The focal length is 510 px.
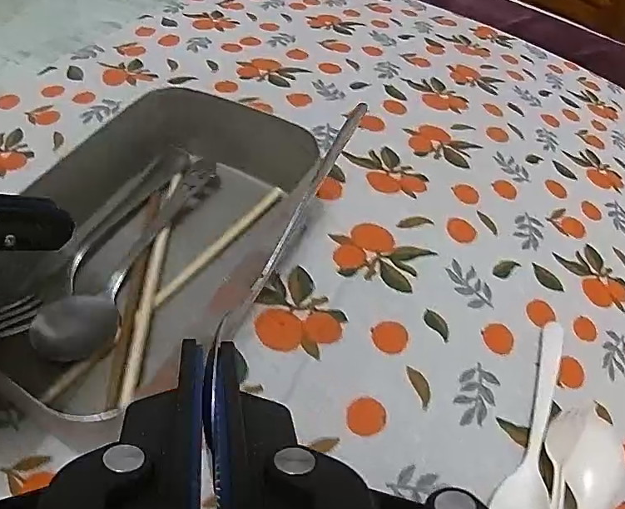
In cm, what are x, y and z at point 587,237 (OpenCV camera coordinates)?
(21.1, -1.0, 35.0)

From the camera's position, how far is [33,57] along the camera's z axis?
43.0cm

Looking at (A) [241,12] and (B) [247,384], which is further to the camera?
(A) [241,12]

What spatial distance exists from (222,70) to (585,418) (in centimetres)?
38.8

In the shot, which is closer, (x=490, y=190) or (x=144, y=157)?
(x=144, y=157)

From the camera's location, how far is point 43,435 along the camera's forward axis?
20.6 cm

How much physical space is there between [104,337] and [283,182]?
0.485 ft

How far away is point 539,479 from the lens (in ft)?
0.722

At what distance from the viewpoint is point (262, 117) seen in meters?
0.299

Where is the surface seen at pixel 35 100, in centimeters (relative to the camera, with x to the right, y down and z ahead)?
(-23.1, -13.2, 37.5)

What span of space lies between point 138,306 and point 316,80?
10.67 inches

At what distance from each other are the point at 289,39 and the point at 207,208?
0.850 ft

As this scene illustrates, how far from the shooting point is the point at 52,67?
15.97 inches

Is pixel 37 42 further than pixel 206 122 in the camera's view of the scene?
Yes

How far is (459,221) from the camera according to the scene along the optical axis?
0.339 meters

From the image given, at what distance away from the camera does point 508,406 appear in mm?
254

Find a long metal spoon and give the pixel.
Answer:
(294, 220)

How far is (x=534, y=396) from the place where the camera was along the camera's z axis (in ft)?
0.851
